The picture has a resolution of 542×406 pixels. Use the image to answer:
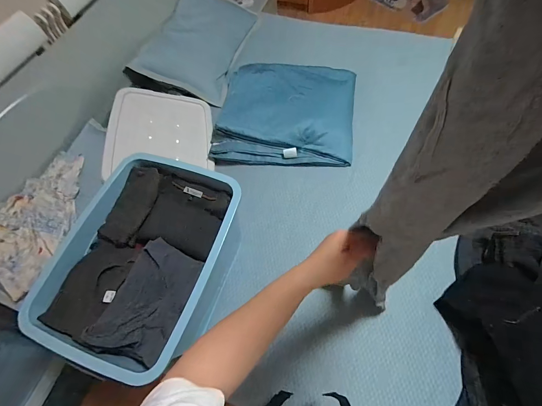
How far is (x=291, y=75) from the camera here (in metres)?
1.21

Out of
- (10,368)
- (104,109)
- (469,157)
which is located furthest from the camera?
(104,109)

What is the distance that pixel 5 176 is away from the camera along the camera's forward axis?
1061 mm

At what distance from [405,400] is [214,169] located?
97.8 centimetres

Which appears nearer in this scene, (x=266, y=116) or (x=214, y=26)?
(x=266, y=116)

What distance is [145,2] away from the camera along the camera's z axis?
1.19 m

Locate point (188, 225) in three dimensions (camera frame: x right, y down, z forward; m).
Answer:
(-0.221, 0.062, 0.745)

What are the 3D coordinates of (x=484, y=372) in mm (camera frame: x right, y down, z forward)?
(561, 447, 722)

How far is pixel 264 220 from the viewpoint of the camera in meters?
1.02

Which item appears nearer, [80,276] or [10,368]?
[80,276]

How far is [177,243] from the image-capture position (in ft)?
2.39

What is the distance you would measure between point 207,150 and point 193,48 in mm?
620

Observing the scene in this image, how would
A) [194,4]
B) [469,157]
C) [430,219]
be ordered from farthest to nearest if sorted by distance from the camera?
1. [194,4]
2. [430,219]
3. [469,157]

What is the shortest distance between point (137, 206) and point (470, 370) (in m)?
1.03

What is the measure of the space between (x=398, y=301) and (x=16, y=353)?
120.2cm

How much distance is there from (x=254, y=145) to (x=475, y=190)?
37.25 inches

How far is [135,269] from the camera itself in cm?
69.7

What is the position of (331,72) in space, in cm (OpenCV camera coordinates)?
(25.9, -55.8, 118.6)

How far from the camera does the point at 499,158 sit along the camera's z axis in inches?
7.03

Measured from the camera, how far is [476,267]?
859 mm

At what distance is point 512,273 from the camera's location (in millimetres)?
789

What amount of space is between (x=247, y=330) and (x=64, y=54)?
127.1cm

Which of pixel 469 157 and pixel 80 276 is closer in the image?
pixel 469 157
